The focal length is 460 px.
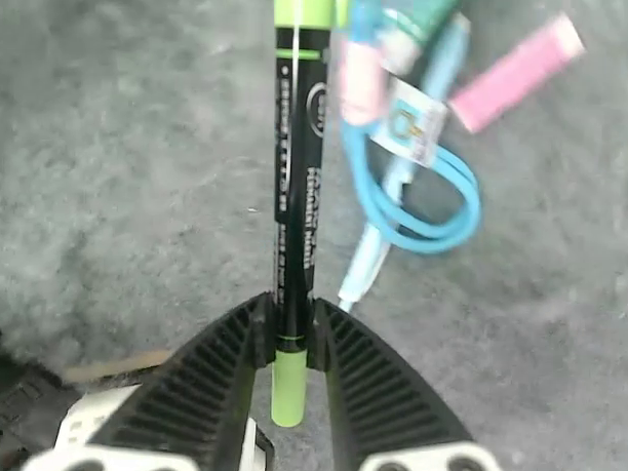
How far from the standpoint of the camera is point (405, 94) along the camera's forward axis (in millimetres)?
198

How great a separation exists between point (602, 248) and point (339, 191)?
13.9 centimetres

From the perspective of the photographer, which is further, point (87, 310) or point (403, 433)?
point (87, 310)

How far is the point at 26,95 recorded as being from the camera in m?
0.195

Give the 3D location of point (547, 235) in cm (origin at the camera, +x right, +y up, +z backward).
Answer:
(11.6, 0.0, -22.8)

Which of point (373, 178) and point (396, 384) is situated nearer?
point (396, 384)

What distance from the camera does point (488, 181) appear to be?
0.722ft

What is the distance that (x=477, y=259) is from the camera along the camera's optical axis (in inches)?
8.99

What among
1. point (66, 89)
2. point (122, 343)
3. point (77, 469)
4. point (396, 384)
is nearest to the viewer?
point (77, 469)

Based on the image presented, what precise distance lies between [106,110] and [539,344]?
238 mm

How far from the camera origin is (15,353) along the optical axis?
221 millimetres

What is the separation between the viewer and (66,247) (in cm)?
21.2

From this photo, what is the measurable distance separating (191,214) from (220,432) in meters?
0.141

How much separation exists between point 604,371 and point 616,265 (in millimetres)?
61

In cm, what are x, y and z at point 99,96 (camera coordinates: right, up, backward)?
(-9.0, 5.8, -19.7)

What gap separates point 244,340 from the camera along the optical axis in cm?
11.1

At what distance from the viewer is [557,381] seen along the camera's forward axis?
24.8cm
